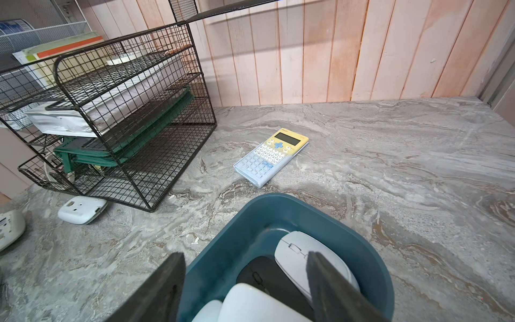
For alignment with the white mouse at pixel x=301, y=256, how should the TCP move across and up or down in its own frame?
65 millimetres to the right; 112 millimetres down

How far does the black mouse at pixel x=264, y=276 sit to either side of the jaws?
20 millimetres to the right

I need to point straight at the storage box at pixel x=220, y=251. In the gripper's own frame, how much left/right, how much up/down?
35 millimetres to the left; 109 millimetres down

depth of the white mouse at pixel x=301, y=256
221 millimetres

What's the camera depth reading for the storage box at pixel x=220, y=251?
225 millimetres

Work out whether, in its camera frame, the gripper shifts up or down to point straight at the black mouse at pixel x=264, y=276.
Down

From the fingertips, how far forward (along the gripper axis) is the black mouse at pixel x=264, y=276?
73 millimetres

